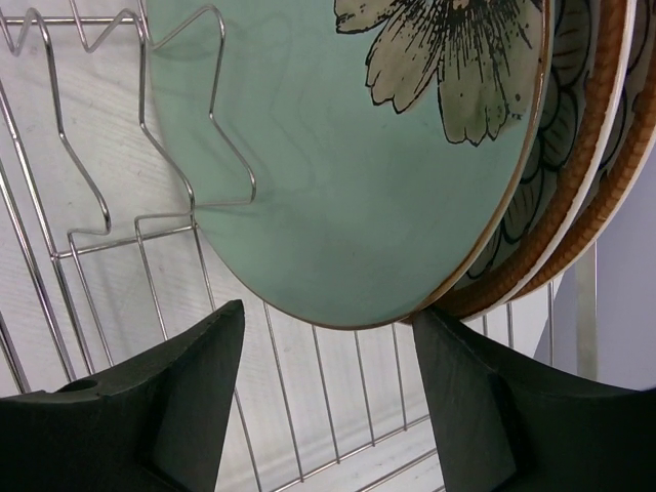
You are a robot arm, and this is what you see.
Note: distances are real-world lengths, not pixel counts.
Length of the straight line joining the point at x=587, y=260 and the point at x=456, y=325? A rough figure will do. Write numbers in words.
Eighteen centimetres
Looking at this photo, what's the depth of the point at x=587, y=260? A rough figure will do. Write numbers in words.
Twenty-five centimetres
Tell me the distance from the viewpoint to the point at x=154, y=177. A rough figure will do. Write numbers in words.
Twenty-three centimetres
